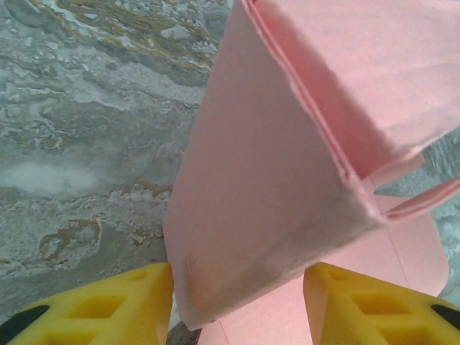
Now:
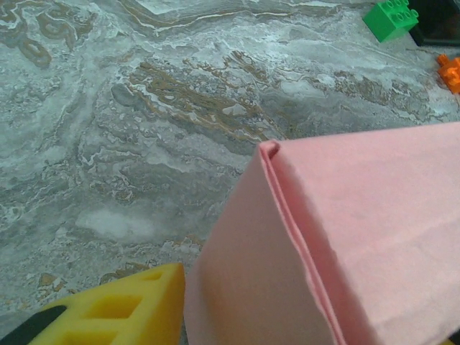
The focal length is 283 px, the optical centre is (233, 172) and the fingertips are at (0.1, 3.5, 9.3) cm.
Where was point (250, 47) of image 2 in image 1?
out of view
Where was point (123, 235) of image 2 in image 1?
[59, 190]
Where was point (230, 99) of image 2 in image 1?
[168, 19]
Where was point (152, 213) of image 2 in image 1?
[91, 161]
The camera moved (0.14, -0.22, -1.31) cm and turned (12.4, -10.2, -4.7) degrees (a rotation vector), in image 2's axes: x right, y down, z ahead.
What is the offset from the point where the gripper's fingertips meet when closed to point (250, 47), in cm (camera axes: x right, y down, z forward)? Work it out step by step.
Same point in image 1: out of view, so can't triangulate
Depth ≈ 20.7 cm
Right of the camera = (x - centre x) × depth / focal length = (250 - 233) × 20.7 / 283 = 1.2 cm
Down from the camera = (y - centre y) × depth / focal length = (47 - 172) × 20.7 / 283 = -9.1 cm
From the fingertips = (right, down, depth) - fingertips = (1.2, -9.1, 20.7) - (0.1, 3.5, 9.3) = (1.1, -12.6, 11.4) cm
Would closing now pinch that exact spot? no
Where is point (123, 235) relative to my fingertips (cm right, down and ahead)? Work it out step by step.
Same point in image 1: (59, 190)
Lens distortion: small
With the camera's turn undone = (59, 190) rotated by (-12.4, 10.2, 4.7) degrees = (115, 237)
Parallax in x = 115 - 123 = -8 px, too small to triangulate
Depth ≈ 12.9 cm
Right of the camera = (x - centre x) × depth / focal length = (123 - 233) × 12.9 / 283 = -5.0 cm
Down from the camera = (y - centre y) × depth / focal length = (235 - 172) × 12.9 / 283 = 2.9 cm
From the fingertips = (right, down, depth) - fingertips = (-5.0, 2.9, 12.9) - (0.1, 3.5, 9.3) = (-5.1, -0.6, 3.6) cm
Would closing now pinch that exact spot? no
